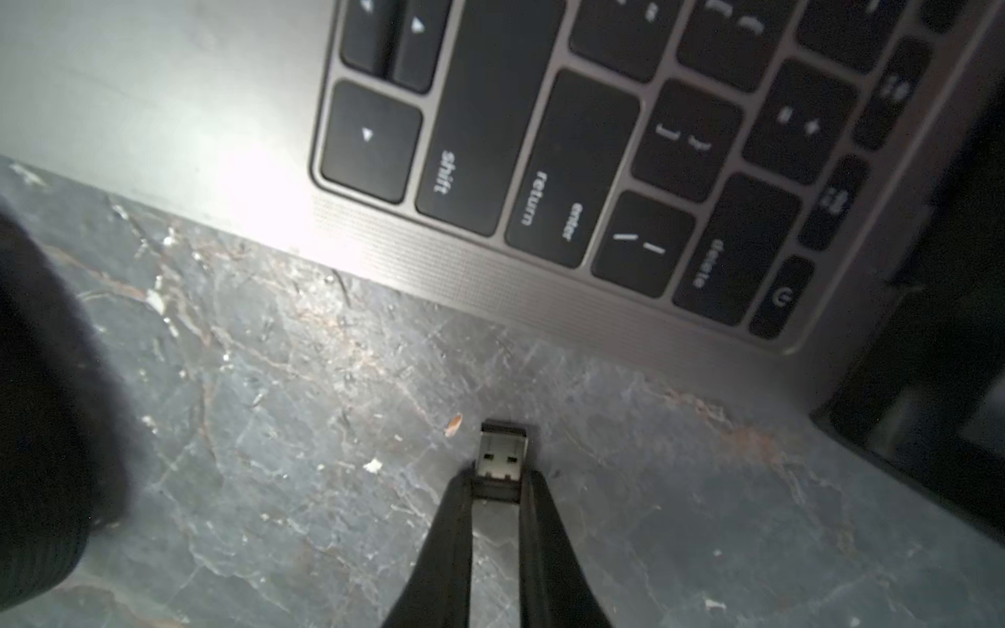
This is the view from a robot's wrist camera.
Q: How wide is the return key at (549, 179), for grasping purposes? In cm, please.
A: 1.7 cm
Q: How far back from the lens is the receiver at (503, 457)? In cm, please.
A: 9.2 cm
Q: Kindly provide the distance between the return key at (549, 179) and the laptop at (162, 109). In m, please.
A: 0.079 m
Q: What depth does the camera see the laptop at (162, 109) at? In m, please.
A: 0.070 m
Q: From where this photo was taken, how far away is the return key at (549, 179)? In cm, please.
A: 7.0 cm
